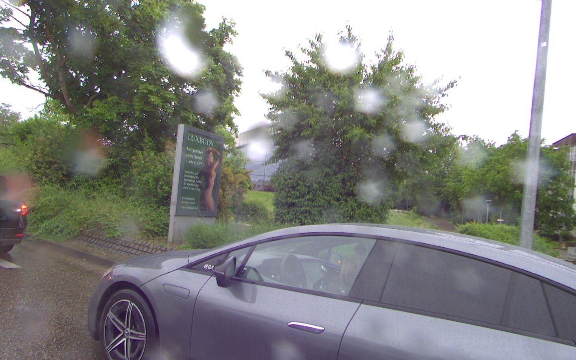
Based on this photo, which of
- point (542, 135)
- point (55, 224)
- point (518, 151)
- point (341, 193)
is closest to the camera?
point (542, 135)

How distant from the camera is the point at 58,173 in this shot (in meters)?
11.2

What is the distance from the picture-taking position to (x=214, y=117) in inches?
576

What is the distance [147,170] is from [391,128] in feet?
20.8

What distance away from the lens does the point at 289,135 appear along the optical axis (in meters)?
7.88

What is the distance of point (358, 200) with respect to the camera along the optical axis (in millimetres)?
7622

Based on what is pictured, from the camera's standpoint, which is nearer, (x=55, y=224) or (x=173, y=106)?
(x=55, y=224)

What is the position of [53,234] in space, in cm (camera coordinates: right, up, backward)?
(-544, -122, -835)

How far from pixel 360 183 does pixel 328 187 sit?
71 cm

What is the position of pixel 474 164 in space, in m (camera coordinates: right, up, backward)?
(21.32, 1.59, -43.61)

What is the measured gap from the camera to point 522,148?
38.4m

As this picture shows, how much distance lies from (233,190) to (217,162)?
1.48 metres

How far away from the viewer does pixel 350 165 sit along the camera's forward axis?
751 cm

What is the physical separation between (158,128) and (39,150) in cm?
357

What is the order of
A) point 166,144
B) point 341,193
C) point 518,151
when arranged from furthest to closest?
point 518,151 > point 166,144 > point 341,193

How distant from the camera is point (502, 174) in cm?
3876

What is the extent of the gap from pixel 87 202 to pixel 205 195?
3002 mm

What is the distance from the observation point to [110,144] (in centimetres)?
1139

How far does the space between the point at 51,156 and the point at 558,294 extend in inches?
499

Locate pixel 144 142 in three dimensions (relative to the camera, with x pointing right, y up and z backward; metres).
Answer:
(-4.24, 1.07, -10.90)

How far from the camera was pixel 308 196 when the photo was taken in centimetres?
739

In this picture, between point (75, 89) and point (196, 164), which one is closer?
point (196, 164)

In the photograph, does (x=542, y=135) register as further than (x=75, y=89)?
No
